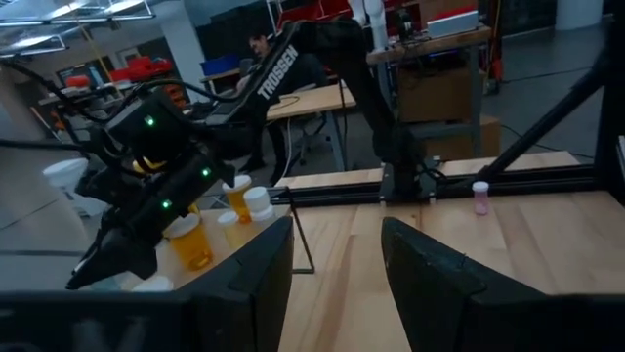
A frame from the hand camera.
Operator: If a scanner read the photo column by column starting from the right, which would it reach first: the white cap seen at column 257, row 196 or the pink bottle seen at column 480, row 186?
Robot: The pink bottle
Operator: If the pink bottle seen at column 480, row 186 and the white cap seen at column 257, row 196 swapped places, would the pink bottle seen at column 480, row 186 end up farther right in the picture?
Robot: No
